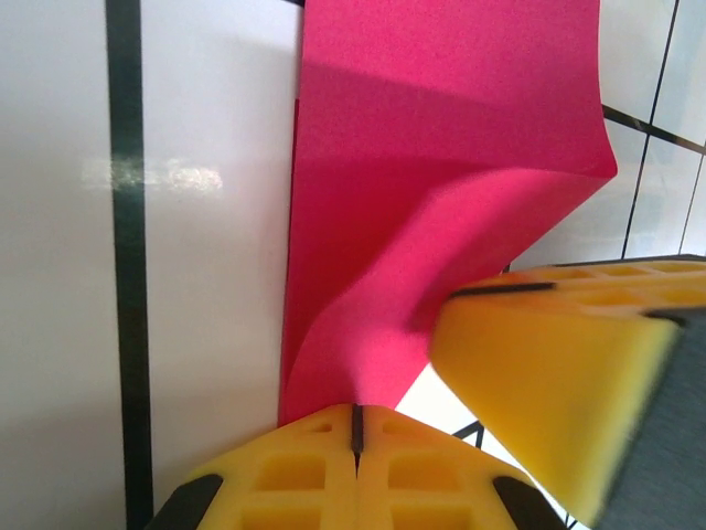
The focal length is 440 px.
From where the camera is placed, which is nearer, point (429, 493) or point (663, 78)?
point (429, 493)

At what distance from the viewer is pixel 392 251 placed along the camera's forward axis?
0.091 m

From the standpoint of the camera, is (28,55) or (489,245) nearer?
(28,55)

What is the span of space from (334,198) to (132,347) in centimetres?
4.0

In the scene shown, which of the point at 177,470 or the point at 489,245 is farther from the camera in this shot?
the point at 489,245

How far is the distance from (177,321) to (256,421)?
26 millimetres

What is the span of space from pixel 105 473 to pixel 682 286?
10.3cm

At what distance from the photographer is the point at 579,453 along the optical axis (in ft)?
0.223

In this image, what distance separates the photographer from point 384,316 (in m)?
0.093

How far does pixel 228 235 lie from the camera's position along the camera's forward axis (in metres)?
0.068

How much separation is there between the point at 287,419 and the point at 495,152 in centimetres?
7.9

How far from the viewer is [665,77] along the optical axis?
17.9cm

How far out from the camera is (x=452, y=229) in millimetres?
103

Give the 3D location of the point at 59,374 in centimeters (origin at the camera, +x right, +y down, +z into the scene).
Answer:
(-3.8, 1.4, 5.6)

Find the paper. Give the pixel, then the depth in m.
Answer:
(441, 133), 0.094 m

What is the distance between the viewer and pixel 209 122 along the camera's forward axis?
6.2 cm

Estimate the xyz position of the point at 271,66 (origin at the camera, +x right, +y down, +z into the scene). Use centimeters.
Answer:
(-1.2, -3.1, 6.6)

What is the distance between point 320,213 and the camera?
77 millimetres
